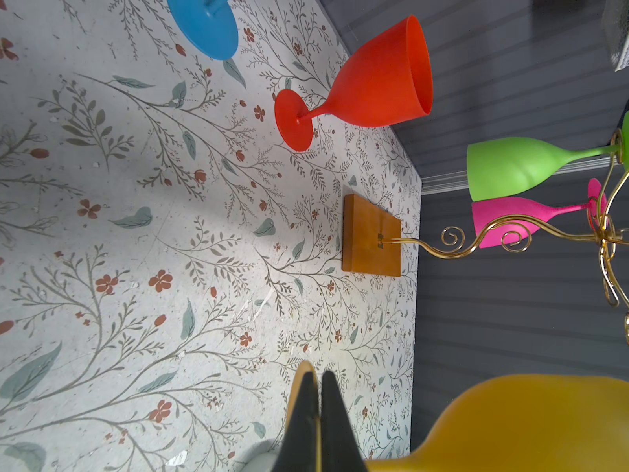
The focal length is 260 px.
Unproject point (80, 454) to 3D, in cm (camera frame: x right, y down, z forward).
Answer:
(-15.2, 13.2, 17.3)

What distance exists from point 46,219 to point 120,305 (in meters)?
0.07

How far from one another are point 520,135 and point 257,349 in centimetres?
75.1

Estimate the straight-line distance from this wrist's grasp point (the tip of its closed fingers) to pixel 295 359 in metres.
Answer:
0.26

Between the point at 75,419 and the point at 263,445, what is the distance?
0.604 ft

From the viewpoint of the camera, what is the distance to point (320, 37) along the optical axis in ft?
1.36

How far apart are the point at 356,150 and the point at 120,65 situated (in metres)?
0.37

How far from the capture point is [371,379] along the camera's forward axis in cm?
49.1

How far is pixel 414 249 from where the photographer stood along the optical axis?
73.4cm

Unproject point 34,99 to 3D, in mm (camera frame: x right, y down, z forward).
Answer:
(-173, -79, 165)

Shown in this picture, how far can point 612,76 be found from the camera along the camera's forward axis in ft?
1.56

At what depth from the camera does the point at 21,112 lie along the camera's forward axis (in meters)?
0.16

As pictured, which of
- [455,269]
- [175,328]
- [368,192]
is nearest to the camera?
[175,328]

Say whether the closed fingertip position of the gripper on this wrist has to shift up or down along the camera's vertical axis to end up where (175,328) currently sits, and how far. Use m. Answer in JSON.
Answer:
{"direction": "down", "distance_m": 0.022}

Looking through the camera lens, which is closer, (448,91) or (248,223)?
(248,223)

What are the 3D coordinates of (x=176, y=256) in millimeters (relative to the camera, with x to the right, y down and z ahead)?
(-117, 16, 227)

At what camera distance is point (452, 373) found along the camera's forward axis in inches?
26.98

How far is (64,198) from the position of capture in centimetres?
17.3

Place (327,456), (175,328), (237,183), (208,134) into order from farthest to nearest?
(237,183) → (208,134) → (175,328) → (327,456)

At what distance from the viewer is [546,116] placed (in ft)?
1.90

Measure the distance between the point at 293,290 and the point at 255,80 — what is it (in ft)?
0.79

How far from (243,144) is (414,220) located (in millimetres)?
586

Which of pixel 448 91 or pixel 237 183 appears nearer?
pixel 237 183

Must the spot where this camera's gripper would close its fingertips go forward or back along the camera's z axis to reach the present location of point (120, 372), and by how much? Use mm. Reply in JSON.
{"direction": "forward", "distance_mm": 98}

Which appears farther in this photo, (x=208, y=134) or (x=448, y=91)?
(x=448, y=91)

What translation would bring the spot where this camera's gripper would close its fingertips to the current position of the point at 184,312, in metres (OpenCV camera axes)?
(-0.113, 0.011, 0.136)

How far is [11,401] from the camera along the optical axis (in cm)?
15.2
